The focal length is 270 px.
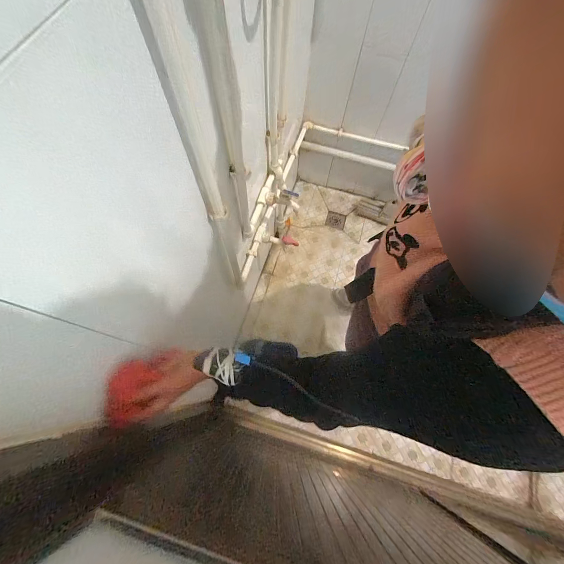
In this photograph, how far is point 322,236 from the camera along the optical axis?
1525 millimetres

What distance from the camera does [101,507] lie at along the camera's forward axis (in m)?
0.288

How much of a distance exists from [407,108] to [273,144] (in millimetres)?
735

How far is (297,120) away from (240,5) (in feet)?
2.620

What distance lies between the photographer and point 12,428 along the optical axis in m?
0.261

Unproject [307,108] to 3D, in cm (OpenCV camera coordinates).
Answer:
(11.6, -79.1, 125.3)

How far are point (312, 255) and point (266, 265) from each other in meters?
0.257

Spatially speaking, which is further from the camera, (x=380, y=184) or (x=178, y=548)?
(x=380, y=184)

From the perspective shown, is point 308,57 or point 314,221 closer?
point 308,57

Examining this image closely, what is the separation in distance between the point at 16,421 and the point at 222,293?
1.033 m

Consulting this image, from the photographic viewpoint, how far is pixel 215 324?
1.215m

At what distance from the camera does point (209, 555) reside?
272mm

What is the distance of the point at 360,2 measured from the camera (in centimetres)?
97.7

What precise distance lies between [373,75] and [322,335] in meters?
1.053

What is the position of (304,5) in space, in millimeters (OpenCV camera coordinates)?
(68, -839, 835)

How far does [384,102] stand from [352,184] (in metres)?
0.529

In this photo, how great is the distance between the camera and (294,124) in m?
1.258

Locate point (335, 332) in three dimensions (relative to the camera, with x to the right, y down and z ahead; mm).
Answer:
(249, 236, 1284)

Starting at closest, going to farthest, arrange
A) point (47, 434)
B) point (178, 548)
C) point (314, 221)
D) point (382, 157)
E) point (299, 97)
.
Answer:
point (178, 548), point (47, 434), point (299, 97), point (382, 157), point (314, 221)

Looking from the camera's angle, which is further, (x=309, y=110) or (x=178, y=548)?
(x=309, y=110)

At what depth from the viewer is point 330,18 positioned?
97.9cm

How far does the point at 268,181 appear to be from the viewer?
90.6 cm

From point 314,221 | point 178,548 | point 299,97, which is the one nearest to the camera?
point 178,548
